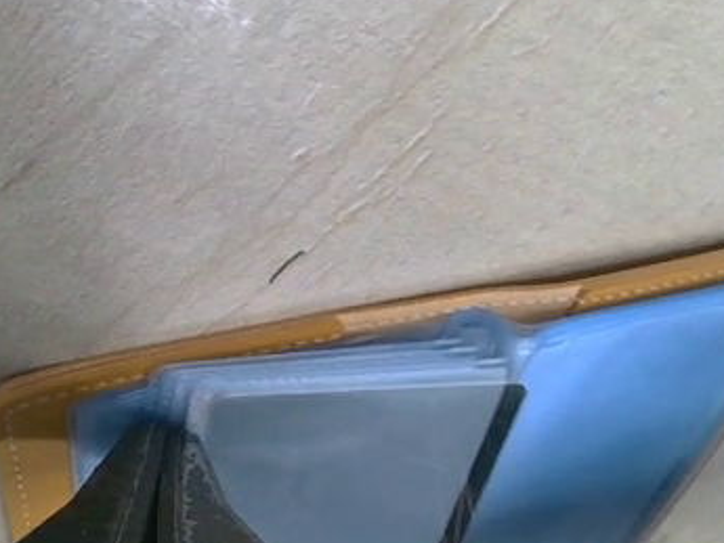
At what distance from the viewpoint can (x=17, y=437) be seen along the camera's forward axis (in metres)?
0.135

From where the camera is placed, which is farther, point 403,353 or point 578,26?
point 403,353

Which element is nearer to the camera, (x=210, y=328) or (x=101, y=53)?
(x=101, y=53)

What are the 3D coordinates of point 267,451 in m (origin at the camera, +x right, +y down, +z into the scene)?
(-0.017, 0.032, 0.158)

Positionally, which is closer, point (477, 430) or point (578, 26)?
point (578, 26)

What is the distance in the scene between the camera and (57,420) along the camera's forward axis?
0.136 meters

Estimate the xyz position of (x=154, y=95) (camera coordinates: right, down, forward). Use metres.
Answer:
(-0.025, -0.021, 0.106)

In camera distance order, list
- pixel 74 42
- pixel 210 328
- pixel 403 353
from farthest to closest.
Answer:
pixel 403 353, pixel 210 328, pixel 74 42

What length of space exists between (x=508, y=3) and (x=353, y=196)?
33 mm

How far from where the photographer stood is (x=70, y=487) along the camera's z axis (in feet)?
0.485

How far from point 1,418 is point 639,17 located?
10.8cm

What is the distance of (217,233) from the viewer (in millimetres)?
125

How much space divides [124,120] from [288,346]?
55mm

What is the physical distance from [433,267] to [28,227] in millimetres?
67

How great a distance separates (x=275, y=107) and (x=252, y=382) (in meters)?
0.051

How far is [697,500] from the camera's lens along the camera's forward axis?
0.905ft

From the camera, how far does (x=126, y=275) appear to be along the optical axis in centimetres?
12.4

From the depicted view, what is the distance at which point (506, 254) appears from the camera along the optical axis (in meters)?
0.156

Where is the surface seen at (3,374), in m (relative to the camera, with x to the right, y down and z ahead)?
(-0.053, 0.015, 0.127)

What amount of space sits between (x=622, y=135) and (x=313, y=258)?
0.051 m

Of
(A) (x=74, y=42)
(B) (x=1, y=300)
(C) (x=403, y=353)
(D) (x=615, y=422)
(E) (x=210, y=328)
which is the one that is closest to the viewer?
(A) (x=74, y=42)

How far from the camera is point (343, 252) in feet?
0.457

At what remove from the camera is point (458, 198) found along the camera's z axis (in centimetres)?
14.1
